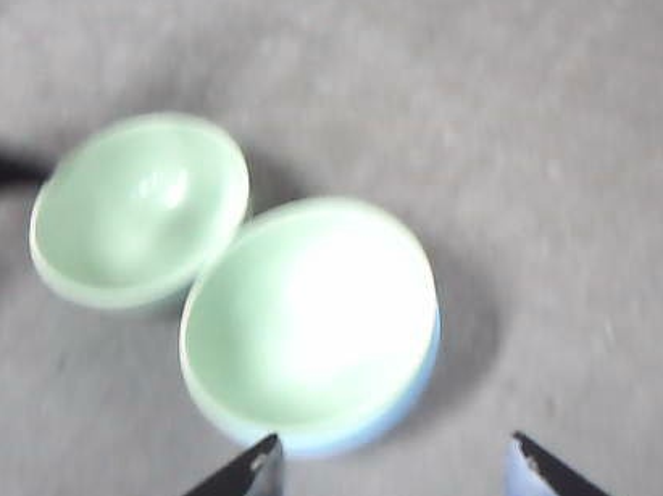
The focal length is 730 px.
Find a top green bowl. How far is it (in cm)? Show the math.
Pixel: (142, 208)
Opposite edges: (62, 293), (215, 128)
Span in pixels = sqrt((215 - 62)^2 + (293 - 128)^2) = 225 px
Physical span ≈ 13.8 cm
Depth = focal length * physical span / span in pixels = 730 * 13.8 / 225 = 44.8 cm
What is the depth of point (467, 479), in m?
0.390
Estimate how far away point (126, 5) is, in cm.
61.3
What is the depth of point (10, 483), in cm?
42.6
